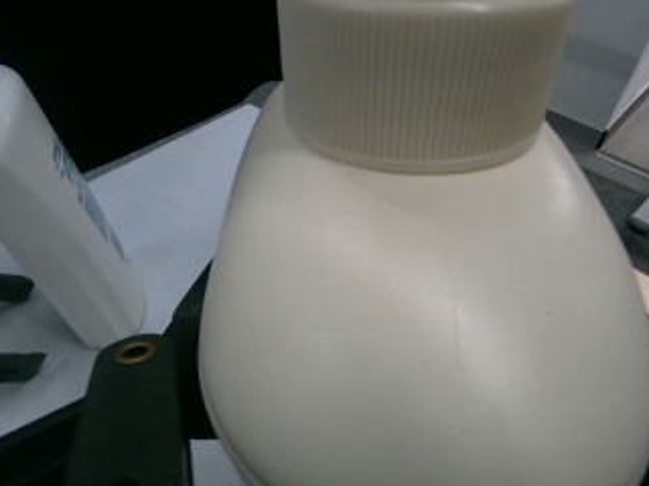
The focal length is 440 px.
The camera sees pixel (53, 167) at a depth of 26.9cm.
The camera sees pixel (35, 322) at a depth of 38.0cm.
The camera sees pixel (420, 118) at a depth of 6.6cm.
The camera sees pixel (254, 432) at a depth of 6.1cm.
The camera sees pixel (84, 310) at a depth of 32.1cm.
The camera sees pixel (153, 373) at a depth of 7.5cm.
